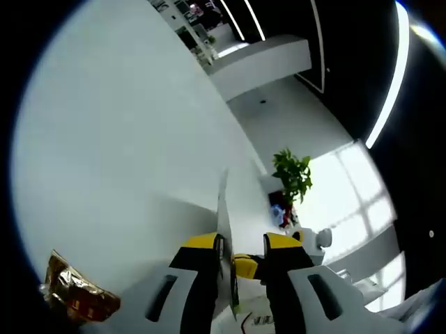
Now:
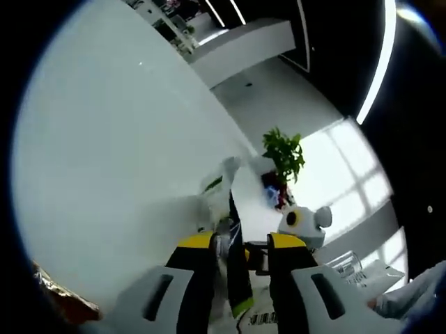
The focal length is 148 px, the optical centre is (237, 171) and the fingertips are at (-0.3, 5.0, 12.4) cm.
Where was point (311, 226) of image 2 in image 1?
[312, 245]
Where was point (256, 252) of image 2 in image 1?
[259, 262]
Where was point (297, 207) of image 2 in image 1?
[300, 227]
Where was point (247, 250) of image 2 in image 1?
[252, 260]
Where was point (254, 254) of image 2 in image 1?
[260, 266]
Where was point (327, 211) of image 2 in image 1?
[327, 232]
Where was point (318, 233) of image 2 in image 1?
[318, 252]
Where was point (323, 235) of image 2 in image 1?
[323, 254]
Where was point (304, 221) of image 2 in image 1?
[305, 240]
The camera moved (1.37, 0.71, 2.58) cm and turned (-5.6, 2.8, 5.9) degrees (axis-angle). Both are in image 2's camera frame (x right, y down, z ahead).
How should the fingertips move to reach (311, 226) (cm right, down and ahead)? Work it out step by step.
In image 1: (312, 245)
Lens distortion: too large to triangulate
Depth ≈ 19.1 cm
Right of the camera ≈ 11.0 cm
Down from the camera ≈ 8.2 cm
Offset = (right, down, depth) - fingertips = (11.0, 8.2, 19.1) - (-0.3, 5.0, 12.4) = (11.3, 3.2, 6.7) cm
Between the fingers? no
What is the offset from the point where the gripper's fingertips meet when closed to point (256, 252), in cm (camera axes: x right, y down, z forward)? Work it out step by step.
In image 1: (259, 262)
Lens distortion: too large to triangulate
Depth ≈ 15.8 cm
Right of the camera ≈ 2.2 cm
Down from the camera ≈ 9.7 cm
Offset = (right, down, depth) - fingertips = (2.2, 9.7, 15.8) - (-0.3, 5.0, 12.4) = (2.5, 4.7, 3.4) cm
Between the fingers? no
